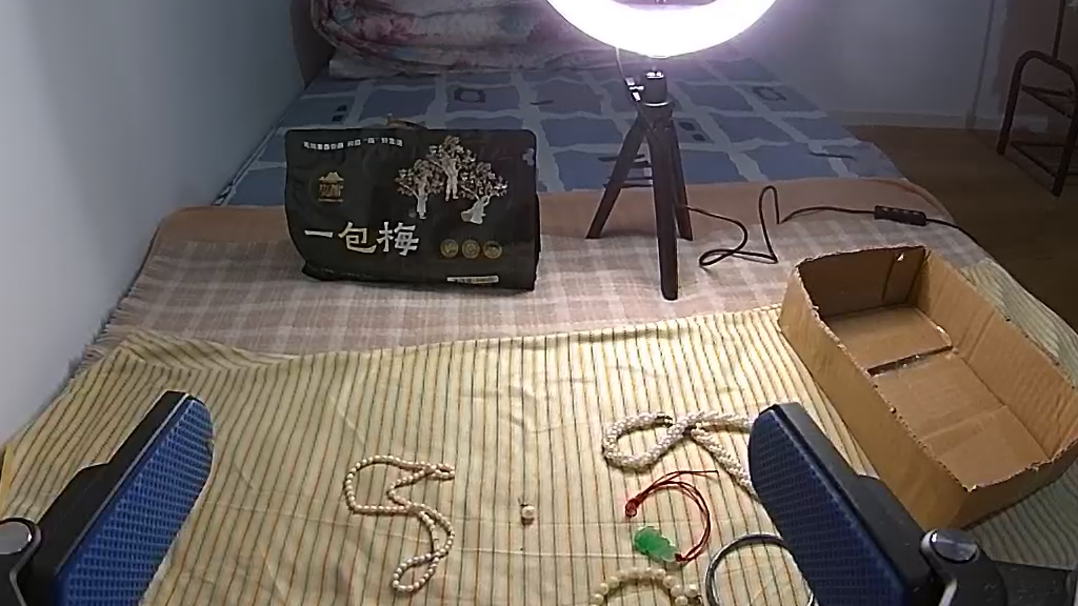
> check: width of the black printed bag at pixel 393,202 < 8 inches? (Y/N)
Y
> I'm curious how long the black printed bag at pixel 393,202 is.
around 238 millimetres
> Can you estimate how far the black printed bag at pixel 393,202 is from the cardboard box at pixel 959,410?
around 528 millimetres
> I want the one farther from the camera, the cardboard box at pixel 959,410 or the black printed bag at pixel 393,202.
the black printed bag
